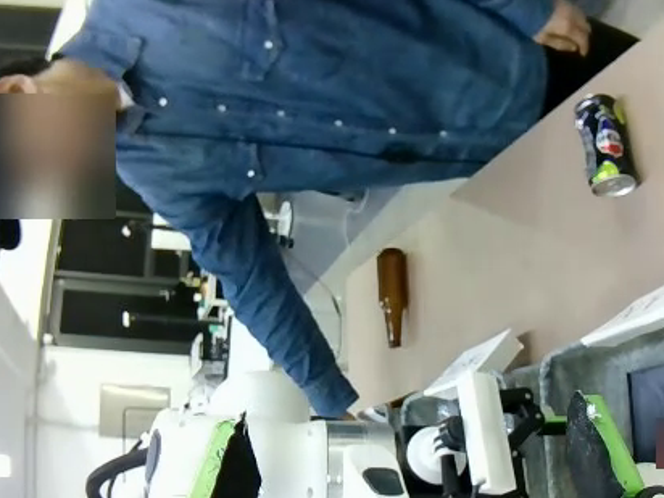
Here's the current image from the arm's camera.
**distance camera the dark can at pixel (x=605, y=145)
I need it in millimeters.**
Roughly 588 mm from the viewpoint.

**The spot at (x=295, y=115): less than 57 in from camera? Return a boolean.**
true

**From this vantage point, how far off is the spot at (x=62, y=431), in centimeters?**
It's about 541 cm away.

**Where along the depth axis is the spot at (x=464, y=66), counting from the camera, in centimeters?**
Somewhere near 79 cm.

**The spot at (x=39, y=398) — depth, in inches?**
215 in from the camera.

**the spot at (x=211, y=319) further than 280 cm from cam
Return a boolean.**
true

